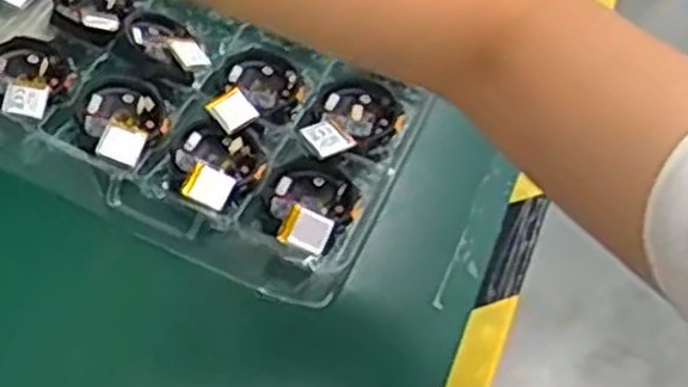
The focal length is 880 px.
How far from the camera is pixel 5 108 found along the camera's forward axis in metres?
0.449

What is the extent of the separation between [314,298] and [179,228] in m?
0.076

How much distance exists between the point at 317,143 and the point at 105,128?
0.112m

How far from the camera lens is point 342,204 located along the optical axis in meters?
0.457

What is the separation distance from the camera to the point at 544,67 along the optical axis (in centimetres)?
32.8

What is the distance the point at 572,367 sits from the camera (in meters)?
1.327

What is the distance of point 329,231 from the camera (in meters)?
0.443

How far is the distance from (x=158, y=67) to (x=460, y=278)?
0.203 meters

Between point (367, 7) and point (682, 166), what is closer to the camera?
point (682, 166)

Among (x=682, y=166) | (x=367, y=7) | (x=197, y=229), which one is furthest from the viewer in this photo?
(x=197, y=229)

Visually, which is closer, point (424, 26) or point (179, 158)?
point (424, 26)

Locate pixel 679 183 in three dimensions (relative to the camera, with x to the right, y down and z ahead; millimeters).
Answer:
(97, -3, 275)

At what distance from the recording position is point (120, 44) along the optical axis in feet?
1.605

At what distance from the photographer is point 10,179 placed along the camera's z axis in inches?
17.25

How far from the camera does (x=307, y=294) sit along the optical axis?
17.20 inches

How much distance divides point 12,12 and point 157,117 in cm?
11.5

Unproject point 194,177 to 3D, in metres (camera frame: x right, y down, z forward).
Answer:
(-0.077, -0.008, 0.444)

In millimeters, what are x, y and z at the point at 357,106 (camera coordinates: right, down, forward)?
(6, -48, 495)

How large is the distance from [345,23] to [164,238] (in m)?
0.165

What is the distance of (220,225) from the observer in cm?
43.6

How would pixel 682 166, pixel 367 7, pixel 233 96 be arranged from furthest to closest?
pixel 233 96, pixel 367 7, pixel 682 166

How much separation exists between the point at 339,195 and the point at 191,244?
8.0 cm

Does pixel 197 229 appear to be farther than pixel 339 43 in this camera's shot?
Yes
